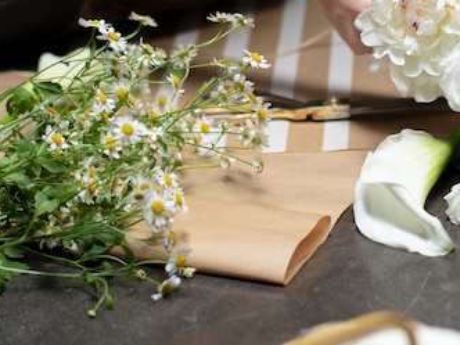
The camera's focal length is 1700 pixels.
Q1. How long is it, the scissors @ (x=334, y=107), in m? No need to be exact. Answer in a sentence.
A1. The actual length of the scissors @ (x=334, y=107) is close to 0.2 meters.

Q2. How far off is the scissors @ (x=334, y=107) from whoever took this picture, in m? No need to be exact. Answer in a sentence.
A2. From the lens, the scissors @ (x=334, y=107) is about 1.5 meters away.

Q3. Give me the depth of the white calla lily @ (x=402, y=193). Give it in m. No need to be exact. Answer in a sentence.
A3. The white calla lily @ (x=402, y=193) has a depth from the camera of 1.2 meters.

